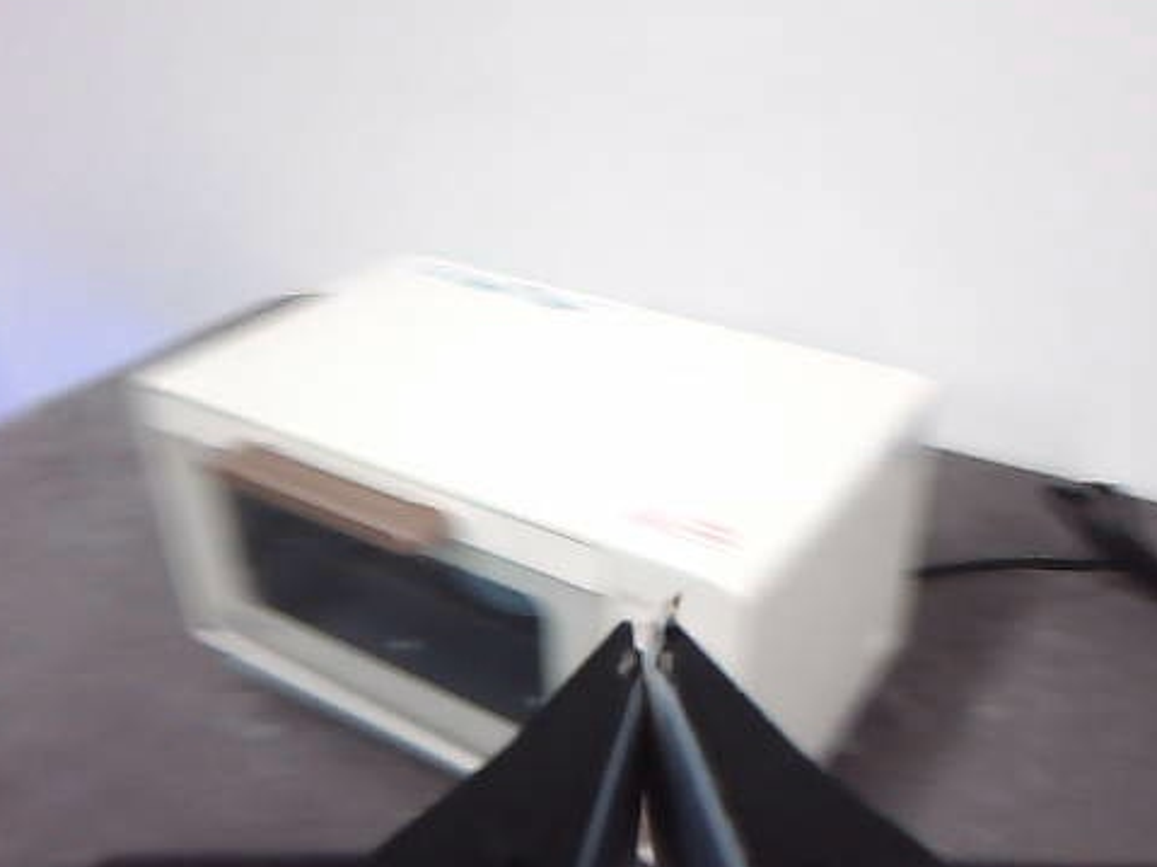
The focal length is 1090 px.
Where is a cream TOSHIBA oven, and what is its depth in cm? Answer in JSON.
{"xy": [438, 472], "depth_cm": 46.5}
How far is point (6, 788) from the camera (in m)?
0.59
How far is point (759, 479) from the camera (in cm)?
45.9
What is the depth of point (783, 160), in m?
0.81
